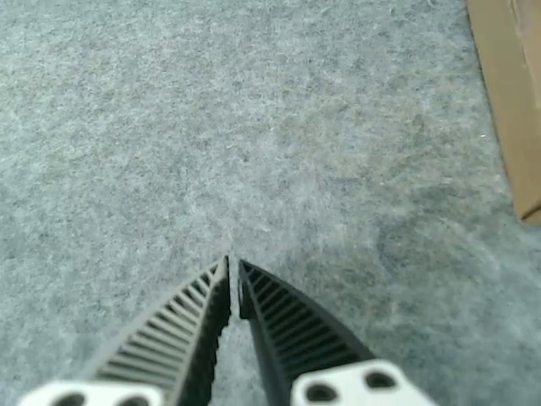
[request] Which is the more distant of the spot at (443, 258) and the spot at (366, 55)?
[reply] Of the spot at (443, 258) and the spot at (366, 55), the one farther from the camera is the spot at (366, 55).
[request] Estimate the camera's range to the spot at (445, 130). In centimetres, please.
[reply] In this image, the depth of the spot at (445, 130) is roughly 19.6 centimetres.
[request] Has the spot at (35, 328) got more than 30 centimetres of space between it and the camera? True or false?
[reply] false
